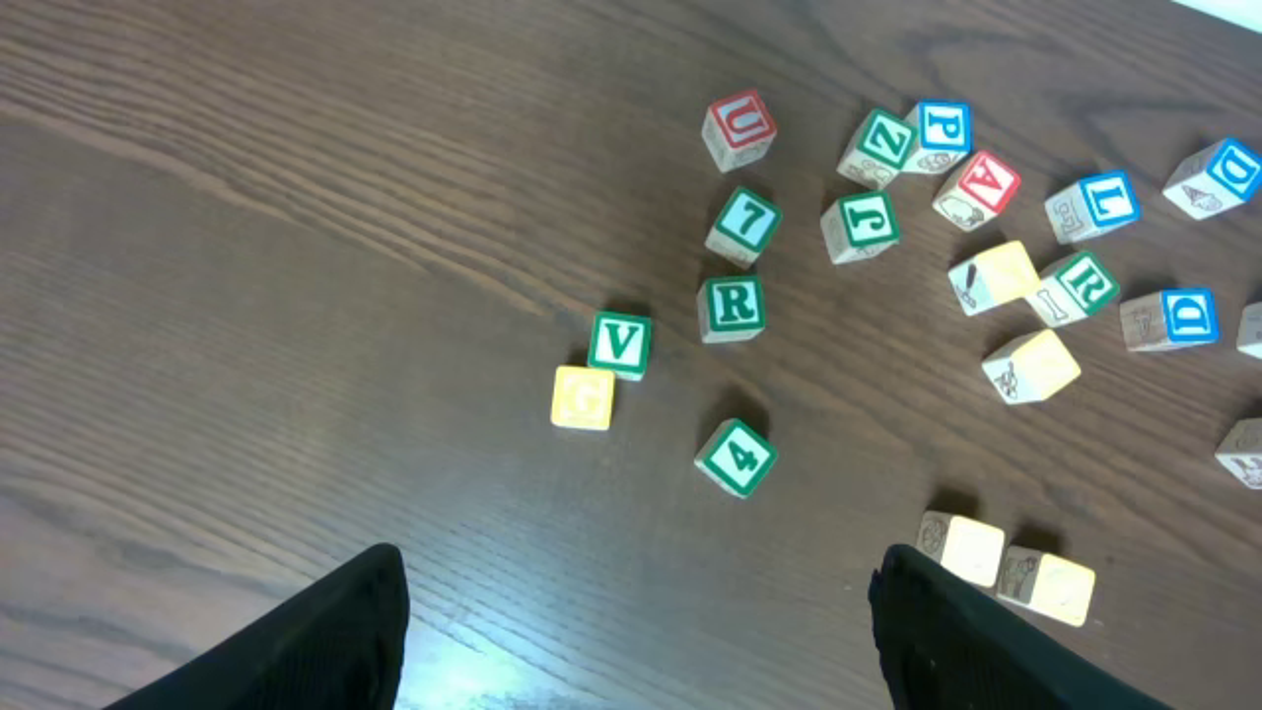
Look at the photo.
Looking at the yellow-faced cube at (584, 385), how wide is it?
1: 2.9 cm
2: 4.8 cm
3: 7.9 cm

1

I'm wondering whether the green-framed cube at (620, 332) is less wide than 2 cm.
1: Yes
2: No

2

